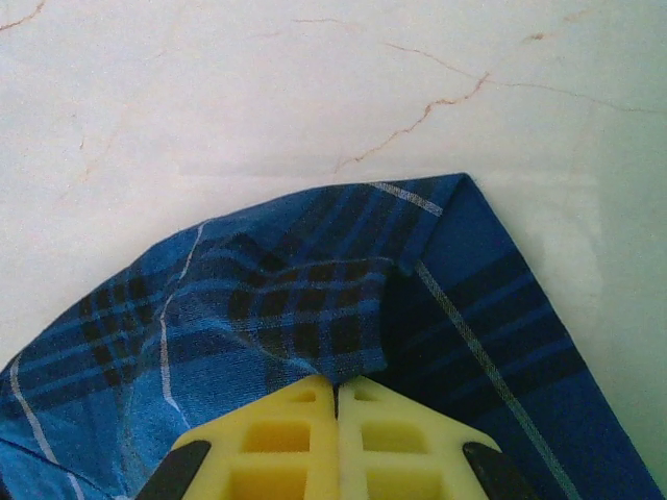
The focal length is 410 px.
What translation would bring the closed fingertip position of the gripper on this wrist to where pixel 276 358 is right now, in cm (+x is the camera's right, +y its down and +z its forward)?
(-1.5, -0.6, 1.2)

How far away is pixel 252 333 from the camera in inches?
4.23

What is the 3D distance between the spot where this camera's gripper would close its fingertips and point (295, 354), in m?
0.01

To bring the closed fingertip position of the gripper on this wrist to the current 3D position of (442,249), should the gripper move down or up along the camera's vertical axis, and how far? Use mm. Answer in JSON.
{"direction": "up", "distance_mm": 34}

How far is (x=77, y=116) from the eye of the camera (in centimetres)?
18.3

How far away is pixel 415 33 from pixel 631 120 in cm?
7.0

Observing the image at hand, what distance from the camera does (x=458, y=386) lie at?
12.6 centimetres

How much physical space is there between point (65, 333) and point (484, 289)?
16.2cm

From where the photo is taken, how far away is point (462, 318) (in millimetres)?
127

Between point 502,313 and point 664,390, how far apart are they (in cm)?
5.1

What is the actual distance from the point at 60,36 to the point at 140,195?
83mm

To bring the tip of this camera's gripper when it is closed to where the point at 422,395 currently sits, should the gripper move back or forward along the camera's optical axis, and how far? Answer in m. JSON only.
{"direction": "forward", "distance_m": 0.033}

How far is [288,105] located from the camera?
151 millimetres

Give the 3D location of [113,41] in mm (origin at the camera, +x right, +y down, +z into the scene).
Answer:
(-94, -90, 174)

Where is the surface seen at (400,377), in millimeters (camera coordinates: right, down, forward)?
(22, 40, 128)

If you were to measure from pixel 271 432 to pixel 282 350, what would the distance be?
0.03 metres

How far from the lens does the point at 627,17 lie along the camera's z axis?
0.381ft

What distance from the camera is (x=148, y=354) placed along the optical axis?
12.5 cm

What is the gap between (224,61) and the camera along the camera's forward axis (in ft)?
0.52

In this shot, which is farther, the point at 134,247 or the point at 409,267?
the point at 134,247

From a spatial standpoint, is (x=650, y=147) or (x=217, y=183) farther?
(x=217, y=183)

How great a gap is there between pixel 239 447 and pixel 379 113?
114 millimetres

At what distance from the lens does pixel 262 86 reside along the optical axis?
15.4 cm

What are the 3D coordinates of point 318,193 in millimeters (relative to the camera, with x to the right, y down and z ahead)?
(-5, -20, 141)

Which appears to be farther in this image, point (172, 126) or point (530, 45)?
point (172, 126)
